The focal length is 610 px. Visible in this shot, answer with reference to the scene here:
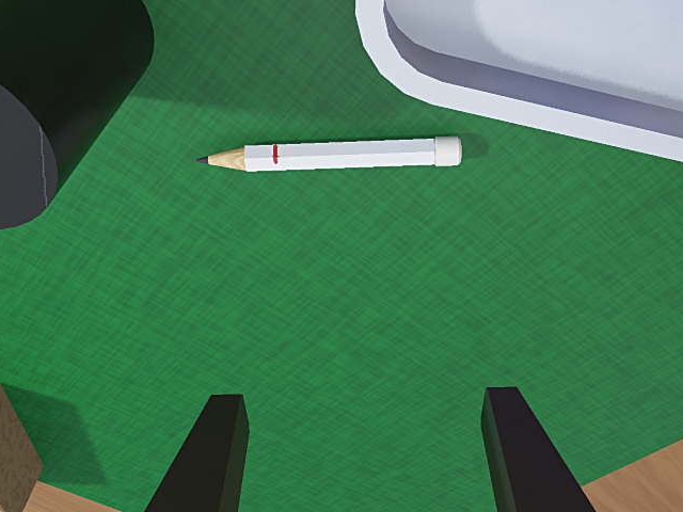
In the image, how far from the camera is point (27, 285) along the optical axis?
0.265 m

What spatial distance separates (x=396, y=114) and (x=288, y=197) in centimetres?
5.2

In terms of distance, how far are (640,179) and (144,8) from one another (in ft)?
0.585

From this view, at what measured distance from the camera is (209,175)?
0.225 metres

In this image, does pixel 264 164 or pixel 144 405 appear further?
pixel 144 405

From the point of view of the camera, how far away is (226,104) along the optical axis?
0.207 meters

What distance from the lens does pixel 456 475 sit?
34.8 cm

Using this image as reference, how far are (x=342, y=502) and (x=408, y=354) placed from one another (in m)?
0.141

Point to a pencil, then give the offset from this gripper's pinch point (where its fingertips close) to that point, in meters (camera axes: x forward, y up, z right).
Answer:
(340, 155), offset (0.088, 0.064, -0.005)

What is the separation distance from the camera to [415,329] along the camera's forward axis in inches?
10.73

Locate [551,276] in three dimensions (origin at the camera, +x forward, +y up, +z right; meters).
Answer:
(0.250, -0.009, 0.087)

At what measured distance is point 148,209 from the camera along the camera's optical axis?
23.6 cm

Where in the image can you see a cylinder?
(18, 100)

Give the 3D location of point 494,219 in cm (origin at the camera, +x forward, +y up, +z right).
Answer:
(23.2, 1.4, 5.9)

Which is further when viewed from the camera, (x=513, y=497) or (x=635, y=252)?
(x=635, y=252)

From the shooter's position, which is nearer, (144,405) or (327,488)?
(144,405)

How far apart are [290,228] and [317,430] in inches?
5.30

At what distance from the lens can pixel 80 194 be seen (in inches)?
9.18

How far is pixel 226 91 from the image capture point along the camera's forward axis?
204mm
